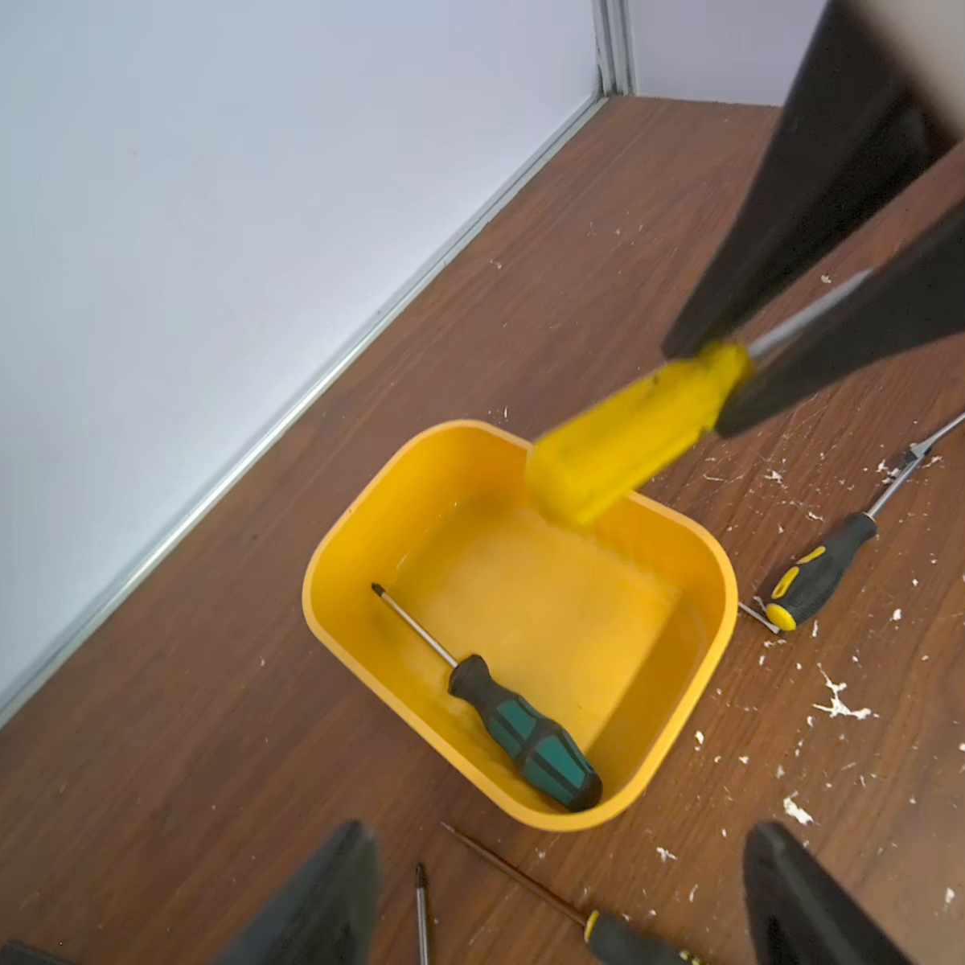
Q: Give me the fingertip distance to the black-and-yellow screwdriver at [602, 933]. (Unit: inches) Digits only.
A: 8.1
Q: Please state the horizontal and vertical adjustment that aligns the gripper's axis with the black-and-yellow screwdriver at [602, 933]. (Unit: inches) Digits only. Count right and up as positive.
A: [0.9, -7.4]
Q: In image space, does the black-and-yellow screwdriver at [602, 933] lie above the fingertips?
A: no
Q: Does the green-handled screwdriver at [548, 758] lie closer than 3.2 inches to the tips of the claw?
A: no
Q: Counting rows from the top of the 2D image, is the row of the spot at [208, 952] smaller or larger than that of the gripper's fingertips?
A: larger
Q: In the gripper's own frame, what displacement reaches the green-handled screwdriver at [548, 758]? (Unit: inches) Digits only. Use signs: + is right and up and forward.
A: [-0.1, -5.6, 5.4]
